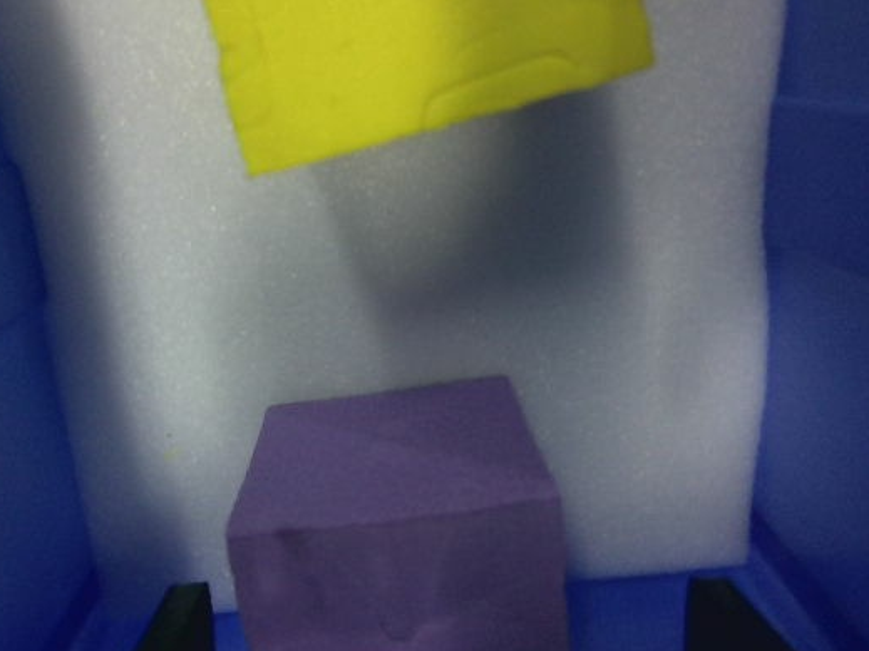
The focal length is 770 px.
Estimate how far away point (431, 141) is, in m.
0.172
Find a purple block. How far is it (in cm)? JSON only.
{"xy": [402, 554], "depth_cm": 13.6}
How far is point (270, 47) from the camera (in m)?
0.107
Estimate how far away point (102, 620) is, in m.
0.204
